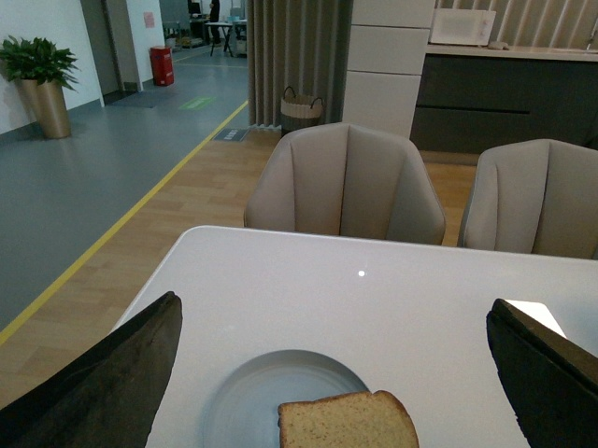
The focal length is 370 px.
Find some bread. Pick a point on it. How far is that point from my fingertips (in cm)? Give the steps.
Where the fingertips would meet: at (331, 307), depth ≈ 10.2 cm
Bread: at (360, 419), depth ≈ 40.8 cm
Forward = object depth - fingertip depth = 40.8 - 10.2 = 30.6 cm
Right of the fingertips ≈ 5.9 cm
Down from the fingertips ≈ 18.9 cm
Total distance = sqrt(forward^2 + right^2 + down^2) = sqrt(30.6^2 + 5.9^2 + 18.9^2) = 36.4 cm
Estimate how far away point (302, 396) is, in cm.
46.5
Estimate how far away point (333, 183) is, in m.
0.934
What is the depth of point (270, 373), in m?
0.499
